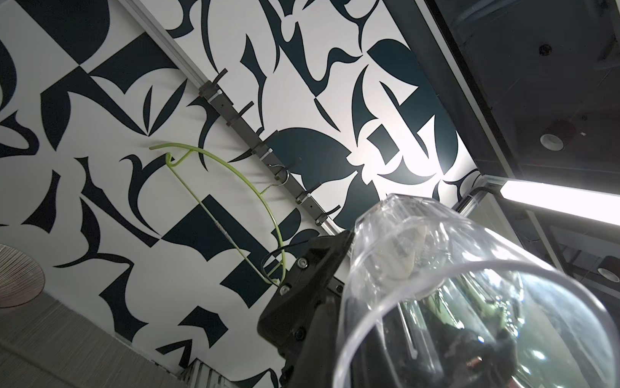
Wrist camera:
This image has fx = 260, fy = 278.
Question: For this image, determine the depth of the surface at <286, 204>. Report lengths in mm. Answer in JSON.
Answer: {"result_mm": 676}

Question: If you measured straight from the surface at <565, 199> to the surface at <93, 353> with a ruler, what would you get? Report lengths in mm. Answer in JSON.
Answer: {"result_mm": 1030}

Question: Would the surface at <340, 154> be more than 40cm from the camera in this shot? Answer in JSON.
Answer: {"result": true}

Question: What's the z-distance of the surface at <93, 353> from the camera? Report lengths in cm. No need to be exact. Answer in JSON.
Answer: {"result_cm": 52}

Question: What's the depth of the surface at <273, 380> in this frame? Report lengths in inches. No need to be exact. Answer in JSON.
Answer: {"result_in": 30}

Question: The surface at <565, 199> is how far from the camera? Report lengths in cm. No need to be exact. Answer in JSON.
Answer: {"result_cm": 55}

